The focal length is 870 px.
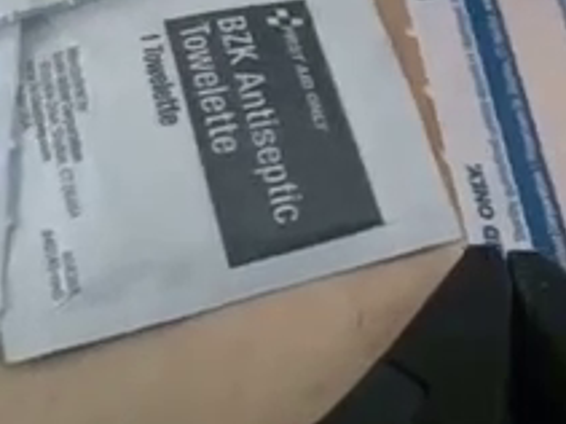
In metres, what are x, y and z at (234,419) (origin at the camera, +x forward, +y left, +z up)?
(0.107, 0.005, -0.024)

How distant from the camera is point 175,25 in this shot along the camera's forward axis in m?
0.125

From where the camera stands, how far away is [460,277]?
9.5 centimetres

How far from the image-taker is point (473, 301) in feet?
0.285

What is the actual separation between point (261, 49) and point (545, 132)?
0.139 ft

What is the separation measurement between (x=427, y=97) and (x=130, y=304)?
1.92 inches

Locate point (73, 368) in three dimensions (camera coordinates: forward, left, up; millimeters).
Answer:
(109, 24, -18)

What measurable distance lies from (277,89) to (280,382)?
0.040 metres

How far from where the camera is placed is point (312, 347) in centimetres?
11.0

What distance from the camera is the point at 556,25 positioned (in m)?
0.127

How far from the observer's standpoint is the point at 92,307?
111 mm

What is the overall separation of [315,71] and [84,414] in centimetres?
5.3

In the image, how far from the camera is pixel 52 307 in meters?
0.111

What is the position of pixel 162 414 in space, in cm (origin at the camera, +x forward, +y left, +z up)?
(10.7, 1.3, -2.3)

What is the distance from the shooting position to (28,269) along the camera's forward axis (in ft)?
0.368

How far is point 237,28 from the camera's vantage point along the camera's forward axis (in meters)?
0.125
